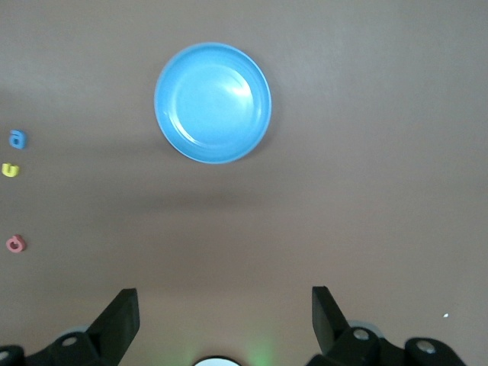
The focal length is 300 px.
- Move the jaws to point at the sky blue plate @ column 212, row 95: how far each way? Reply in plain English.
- The sideways and vertical offset from the gripper's axis to the sky blue plate is 4.4 cm left and 17.1 cm up.
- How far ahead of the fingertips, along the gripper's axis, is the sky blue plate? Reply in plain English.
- The forward offset of the sky blue plate from the gripper's fingertips along the gripper's pointing direction is 36.9 cm.
